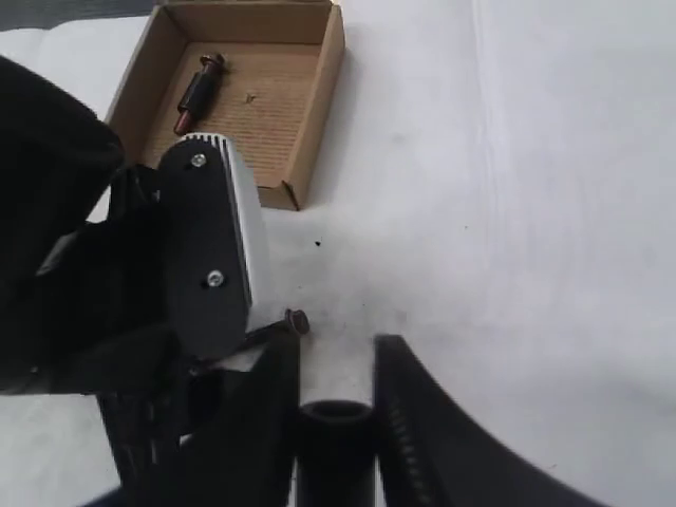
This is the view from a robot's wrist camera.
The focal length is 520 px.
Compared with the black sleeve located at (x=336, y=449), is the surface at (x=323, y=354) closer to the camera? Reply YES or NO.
NO.
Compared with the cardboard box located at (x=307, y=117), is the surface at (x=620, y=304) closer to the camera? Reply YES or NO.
YES.
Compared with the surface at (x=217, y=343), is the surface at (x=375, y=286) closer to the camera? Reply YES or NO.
NO.
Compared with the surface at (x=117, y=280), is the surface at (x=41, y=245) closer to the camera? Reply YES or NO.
YES.
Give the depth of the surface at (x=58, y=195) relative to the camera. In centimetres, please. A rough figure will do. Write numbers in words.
Fourteen centimetres.
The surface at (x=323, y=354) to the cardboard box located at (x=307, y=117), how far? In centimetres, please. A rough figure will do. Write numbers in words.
Fifteen centimetres.
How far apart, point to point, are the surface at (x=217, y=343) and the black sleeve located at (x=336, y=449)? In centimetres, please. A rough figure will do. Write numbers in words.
Six centimetres.
